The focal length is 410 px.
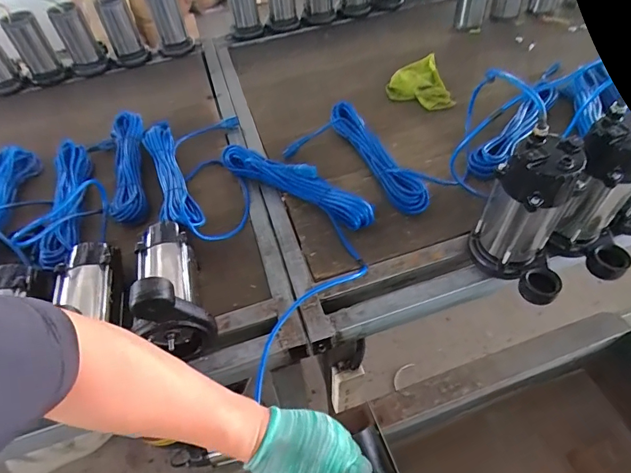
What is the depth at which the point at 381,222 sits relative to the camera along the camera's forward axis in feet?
2.653

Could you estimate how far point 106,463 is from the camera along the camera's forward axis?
131.8 centimetres

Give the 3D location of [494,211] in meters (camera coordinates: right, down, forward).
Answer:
(0.293, -0.041, 0.666)

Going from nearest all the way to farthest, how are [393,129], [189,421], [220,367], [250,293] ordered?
[189,421] < [220,367] < [250,293] < [393,129]

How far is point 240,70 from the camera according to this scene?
1.355m

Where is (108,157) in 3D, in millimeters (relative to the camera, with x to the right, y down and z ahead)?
(-538, -205, 1062)

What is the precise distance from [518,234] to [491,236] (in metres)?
0.066

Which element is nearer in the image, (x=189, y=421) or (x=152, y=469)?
(x=189, y=421)

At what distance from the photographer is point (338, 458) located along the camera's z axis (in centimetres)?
43.0

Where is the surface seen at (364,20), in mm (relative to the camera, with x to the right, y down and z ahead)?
(175, -776, 1465)

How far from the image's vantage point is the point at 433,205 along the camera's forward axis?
81.1cm

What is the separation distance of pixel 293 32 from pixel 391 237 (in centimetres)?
94.1

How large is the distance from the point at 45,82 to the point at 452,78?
1.243 meters

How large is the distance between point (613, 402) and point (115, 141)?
1.187 metres

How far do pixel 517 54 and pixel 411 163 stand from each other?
581 mm

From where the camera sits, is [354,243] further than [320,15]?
No

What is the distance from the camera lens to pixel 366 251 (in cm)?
76.7

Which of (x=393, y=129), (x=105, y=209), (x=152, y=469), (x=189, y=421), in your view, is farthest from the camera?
(x=152, y=469)

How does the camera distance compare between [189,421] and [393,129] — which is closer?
[189,421]

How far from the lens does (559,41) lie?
1244 mm

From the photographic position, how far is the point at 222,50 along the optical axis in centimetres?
138.5

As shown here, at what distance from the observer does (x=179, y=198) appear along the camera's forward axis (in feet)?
2.703

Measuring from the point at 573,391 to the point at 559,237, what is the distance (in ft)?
0.881
